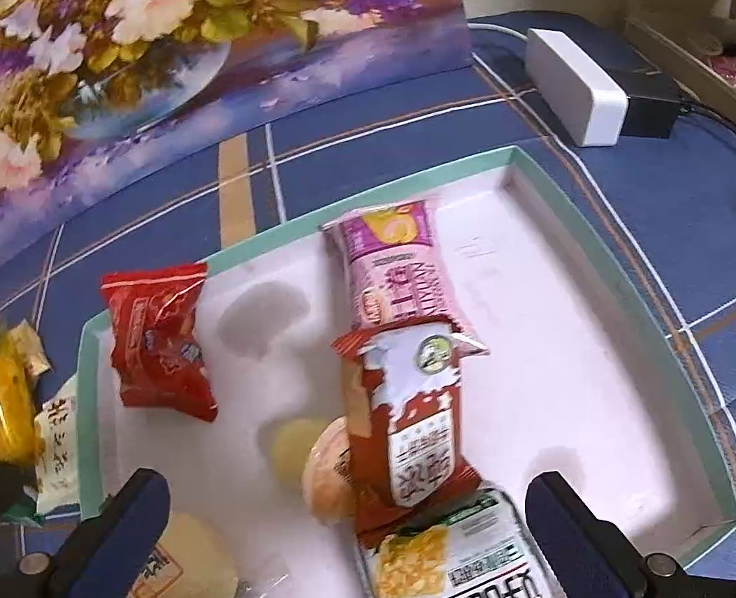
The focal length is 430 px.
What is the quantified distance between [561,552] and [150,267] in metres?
0.304

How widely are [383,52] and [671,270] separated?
278 mm

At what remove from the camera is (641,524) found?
143 mm

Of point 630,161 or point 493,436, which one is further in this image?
point 630,161

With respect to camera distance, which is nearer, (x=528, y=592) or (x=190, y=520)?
(x=528, y=592)

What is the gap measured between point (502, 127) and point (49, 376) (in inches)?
15.36

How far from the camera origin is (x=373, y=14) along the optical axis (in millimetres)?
299

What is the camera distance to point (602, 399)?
0.585 feet

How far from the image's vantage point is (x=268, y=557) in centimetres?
16.9

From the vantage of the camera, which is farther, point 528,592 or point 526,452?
point 526,452

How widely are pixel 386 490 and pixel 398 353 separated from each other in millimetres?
51

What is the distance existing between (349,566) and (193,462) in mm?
99

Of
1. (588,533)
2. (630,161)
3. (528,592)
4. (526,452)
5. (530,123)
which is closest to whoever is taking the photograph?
(588,533)

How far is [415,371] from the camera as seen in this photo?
14.5 cm

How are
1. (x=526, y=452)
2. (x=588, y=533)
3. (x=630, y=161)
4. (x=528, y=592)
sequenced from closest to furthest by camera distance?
(x=588, y=533) → (x=528, y=592) → (x=526, y=452) → (x=630, y=161)

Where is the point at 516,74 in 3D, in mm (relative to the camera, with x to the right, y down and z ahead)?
(132, -201, 326)

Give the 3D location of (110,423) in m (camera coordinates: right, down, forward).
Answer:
(-0.156, 0.072, 0.218)

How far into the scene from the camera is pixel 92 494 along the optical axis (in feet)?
0.586

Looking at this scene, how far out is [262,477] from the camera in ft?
0.625

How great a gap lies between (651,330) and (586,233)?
2.38 inches

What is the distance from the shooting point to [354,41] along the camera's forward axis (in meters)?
0.314

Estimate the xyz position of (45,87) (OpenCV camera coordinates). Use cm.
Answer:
(-27.5, -19.7, 26.3)

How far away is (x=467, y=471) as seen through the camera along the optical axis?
0.164 metres
